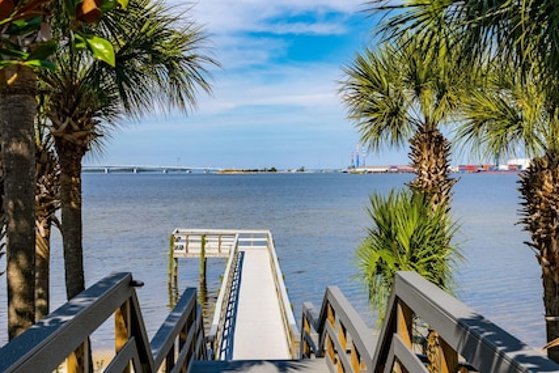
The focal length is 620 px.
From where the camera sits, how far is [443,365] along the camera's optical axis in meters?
2.54

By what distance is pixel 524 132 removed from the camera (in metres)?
11.4

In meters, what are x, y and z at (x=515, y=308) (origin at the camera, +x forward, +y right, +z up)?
(25.10, 9.47, -4.91)

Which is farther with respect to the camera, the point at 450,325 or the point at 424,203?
the point at 424,203

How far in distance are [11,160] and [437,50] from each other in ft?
13.7

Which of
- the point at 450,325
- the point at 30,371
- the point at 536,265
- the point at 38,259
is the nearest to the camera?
the point at 30,371

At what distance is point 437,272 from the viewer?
811cm

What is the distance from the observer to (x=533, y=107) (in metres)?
9.04

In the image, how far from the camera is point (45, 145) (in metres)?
8.78

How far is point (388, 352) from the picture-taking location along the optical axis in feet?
12.1

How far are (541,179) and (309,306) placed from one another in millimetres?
5154

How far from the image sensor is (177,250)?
30.4 meters

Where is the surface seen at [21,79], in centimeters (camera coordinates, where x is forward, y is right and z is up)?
(424, -180, 75)

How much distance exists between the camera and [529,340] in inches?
792

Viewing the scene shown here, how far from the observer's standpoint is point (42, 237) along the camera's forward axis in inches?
330

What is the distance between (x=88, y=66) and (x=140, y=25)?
3.19 feet

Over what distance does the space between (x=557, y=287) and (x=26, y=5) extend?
9896 mm

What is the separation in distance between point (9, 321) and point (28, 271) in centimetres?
40

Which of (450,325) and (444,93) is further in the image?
(444,93)

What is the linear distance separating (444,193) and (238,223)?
52.9 metres

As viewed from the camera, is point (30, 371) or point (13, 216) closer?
point (30, 371)

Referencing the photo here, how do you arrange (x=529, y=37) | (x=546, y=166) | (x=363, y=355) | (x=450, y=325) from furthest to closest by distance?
(x=546, y=166) → (x=529, y=37) → (x=363, y=355) → (x=450, y=325)

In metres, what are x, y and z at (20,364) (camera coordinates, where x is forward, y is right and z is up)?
(1.68, -0.73, -0.50)
